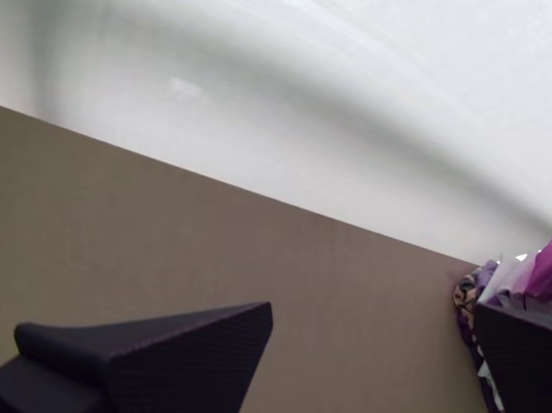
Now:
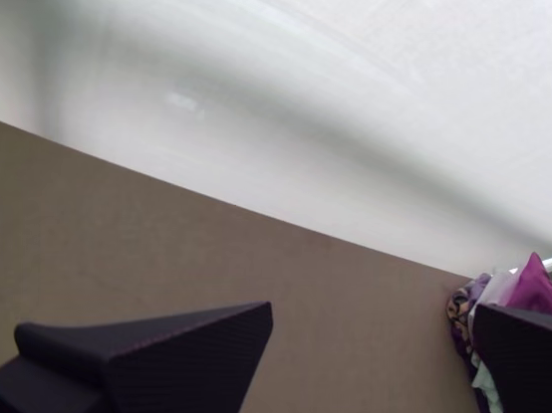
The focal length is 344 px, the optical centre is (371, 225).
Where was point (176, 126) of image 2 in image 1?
[177, 107]
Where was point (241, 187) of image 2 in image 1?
[243, 169]
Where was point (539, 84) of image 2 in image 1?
[550, 64]
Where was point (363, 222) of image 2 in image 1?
[368, 205]
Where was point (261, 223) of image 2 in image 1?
[263, 205]
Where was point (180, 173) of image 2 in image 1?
[180, 155]
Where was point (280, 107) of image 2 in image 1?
[283, 86]
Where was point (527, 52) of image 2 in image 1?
[538, 31]
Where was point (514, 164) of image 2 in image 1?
[523, 148]
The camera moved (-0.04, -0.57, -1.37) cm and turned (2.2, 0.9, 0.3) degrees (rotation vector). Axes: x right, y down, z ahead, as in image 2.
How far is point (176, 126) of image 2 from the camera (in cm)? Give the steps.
In image 1: (177, 107)
Lens distortion: too large to triangulate
Estimated depth ≈ 39.3 cm
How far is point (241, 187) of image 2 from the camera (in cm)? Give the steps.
In image 1: (243, 169)
Lens distortion: too large to triangulate
Estimated depth ≈ 45.8 cm
